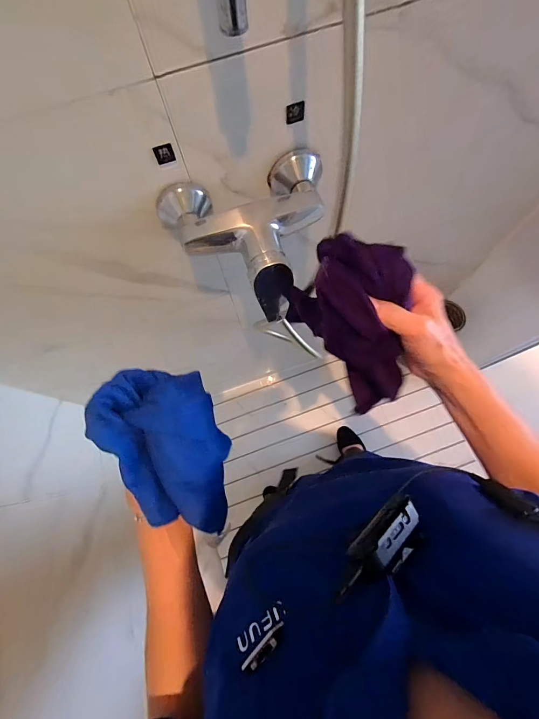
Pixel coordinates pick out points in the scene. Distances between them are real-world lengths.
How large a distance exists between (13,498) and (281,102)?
0.792 metres

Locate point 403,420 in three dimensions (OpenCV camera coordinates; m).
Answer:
(0.495, 0.223, 1.226)

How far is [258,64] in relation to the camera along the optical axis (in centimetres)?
30.5

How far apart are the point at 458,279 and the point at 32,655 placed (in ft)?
3.941

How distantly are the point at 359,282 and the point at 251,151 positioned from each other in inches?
8.57

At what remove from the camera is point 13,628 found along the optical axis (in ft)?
1.772

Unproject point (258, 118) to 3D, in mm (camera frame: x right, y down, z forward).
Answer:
(-11, -255, 352)

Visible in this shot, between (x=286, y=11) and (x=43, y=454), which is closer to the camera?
(x=286, y=11)

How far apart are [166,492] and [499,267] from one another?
0.917 m

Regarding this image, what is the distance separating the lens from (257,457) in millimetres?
1250

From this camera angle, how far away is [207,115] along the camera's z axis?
330 millimetres

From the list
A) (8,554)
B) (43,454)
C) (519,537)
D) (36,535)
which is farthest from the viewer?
(43,454)

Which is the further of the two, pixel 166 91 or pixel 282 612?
pixel 166 91

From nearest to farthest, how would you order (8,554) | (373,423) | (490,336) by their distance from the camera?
(8,554)
(490,336)
(373,423)

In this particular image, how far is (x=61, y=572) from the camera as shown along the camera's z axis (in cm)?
68.4

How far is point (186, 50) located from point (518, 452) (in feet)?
1.537

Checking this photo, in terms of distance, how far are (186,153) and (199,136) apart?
0.076ft

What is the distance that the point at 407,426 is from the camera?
1.221 m

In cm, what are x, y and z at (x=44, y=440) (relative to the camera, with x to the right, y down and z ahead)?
(-49.6, 17.8, 73.4)

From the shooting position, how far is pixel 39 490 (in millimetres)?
693

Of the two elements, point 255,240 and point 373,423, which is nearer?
point 255,240

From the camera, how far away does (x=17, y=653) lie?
0.525 m

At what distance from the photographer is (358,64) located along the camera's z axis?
233mm
